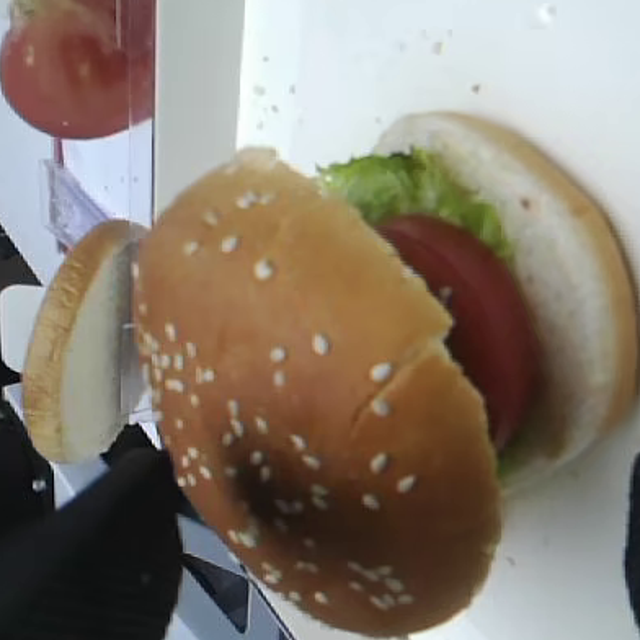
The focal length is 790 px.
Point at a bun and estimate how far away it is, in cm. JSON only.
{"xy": [325, 438], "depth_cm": 11.5}
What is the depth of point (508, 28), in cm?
15.9
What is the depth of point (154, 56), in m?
0.240
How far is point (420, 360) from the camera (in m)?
0.112
